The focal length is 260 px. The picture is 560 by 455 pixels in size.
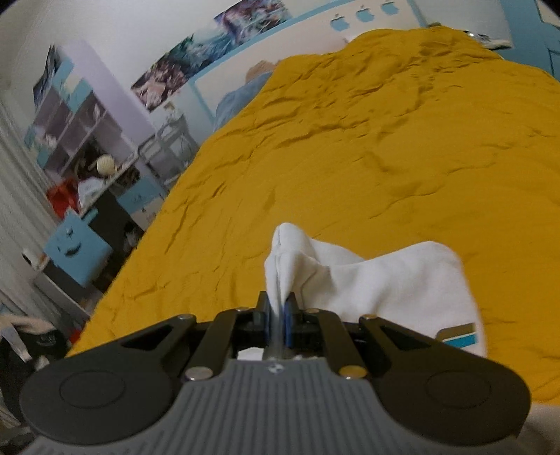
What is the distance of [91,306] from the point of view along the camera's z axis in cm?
169.1

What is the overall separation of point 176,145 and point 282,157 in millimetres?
1138

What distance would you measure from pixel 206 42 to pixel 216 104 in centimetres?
44.2

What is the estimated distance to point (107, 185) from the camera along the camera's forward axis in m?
1.573

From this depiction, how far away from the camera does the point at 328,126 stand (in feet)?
2.377

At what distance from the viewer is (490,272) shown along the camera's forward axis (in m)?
0.211

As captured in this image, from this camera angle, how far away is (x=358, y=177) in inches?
18.30

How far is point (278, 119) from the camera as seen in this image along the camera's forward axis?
37.43 inches

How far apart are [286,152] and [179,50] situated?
1.323 m

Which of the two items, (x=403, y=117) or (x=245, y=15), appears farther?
(x=245, y=15)

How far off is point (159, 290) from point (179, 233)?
0.215m

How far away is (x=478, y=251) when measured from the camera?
0.235m

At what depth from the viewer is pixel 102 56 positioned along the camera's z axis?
1.302m

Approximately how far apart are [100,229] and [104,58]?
54.70 inches

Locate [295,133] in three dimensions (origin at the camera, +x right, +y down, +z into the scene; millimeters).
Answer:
(64, -336, 799)

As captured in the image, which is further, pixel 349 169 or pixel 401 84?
pixel 401 84

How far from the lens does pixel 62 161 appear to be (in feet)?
5.952

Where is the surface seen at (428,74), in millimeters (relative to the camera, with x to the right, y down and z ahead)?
(503, -539, 629)

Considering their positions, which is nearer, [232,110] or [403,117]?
[403,117]

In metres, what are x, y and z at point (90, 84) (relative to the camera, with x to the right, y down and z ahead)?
(-1.300, -1.079, 1.250)

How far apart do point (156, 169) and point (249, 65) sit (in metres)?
0.899

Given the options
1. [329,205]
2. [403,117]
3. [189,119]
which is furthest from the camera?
[189,119]

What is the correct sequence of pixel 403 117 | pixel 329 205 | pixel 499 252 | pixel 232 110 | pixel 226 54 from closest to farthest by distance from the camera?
pixel 499 252 < pixel 329 205 < pixel 403 117 < pixel 232 110 < pixel 226 54
